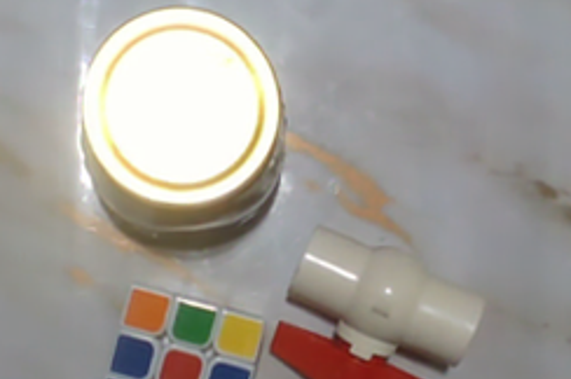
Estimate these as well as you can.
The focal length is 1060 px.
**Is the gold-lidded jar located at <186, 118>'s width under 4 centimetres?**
No

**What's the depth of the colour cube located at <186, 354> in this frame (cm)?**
40.4 centimetres

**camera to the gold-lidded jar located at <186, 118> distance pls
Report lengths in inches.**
14.7 inches

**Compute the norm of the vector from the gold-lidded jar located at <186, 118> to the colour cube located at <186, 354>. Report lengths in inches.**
3.6 inches

